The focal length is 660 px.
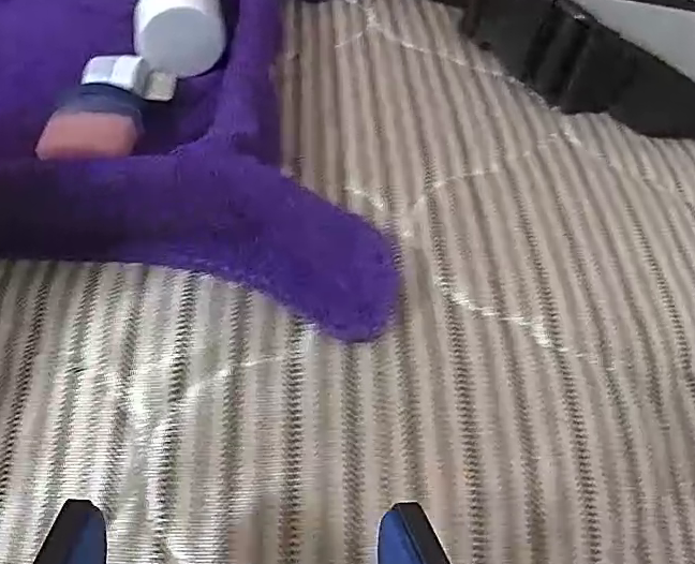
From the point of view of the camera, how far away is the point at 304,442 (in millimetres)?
170

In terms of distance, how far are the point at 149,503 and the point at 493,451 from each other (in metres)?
0.092

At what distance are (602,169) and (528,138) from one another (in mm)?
33

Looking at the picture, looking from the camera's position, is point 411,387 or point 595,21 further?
point 595,21

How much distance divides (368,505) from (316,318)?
0.185 ft

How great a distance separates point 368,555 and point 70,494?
7.9 centimetres

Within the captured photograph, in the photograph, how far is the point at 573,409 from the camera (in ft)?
0.599

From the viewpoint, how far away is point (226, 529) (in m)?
0.153

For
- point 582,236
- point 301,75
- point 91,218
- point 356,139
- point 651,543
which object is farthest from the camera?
point 301,75

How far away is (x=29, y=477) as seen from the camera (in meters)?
0.156

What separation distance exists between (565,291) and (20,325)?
175 mm

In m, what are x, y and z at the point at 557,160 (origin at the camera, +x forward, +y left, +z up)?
(0.253, -0.085, 0.049)

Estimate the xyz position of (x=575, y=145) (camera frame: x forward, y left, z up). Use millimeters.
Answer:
(263, -97, 58)

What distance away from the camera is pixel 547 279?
213 millimetres

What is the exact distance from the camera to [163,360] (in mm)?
181

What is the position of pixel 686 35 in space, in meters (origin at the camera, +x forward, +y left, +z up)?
(0.262, -0.160, 0.115)

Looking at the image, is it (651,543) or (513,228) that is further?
(513,228)

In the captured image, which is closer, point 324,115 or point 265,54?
point 265,54

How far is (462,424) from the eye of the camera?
177mm

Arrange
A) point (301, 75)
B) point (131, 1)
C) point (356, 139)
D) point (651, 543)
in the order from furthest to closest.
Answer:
1. point (131, 1)
2. point (301, 75)
3. point (356, 139)
4. point (651, 543)

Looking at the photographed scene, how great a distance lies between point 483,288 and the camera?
20.9cm

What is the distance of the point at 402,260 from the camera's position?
213mm

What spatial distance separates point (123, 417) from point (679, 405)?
0.167 meters
